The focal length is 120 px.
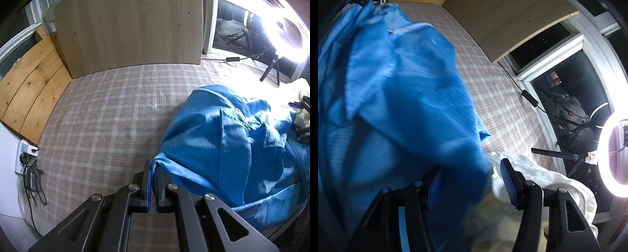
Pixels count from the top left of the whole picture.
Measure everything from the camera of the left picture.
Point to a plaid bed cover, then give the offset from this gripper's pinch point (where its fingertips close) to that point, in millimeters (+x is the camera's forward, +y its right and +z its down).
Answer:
(108, 120), offset (145, -111, -60)

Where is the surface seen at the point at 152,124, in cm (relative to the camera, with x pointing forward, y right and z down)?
(25.7, -0.4, -1.3)

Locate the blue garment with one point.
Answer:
(222, 147)

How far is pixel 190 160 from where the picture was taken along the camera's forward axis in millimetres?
136

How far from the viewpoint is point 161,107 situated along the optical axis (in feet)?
0.910

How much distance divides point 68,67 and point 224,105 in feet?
1.935

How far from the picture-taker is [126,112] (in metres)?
0.281

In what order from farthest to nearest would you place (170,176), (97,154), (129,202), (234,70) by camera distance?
(234,70), (97,154), (170,176), (129,202)

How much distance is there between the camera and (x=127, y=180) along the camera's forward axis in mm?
206

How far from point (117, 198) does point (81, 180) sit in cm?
21.0

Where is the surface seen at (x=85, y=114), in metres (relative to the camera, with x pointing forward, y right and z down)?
(0.296, -0.195, -0.047)

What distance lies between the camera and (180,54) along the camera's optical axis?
0.338 metres

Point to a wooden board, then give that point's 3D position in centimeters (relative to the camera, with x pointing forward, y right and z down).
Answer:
(127, 32), at (28.7, -8.8, -32.1)

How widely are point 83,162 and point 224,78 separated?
0.468m

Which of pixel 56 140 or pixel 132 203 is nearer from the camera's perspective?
pixel 132 203

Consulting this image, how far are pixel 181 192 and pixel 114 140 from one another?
0.682 ft

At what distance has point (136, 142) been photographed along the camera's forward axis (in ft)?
0.790

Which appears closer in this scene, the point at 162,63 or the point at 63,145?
the point at 63,145

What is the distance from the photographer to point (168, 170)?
11.0cm

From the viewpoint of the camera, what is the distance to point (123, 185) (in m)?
0.201
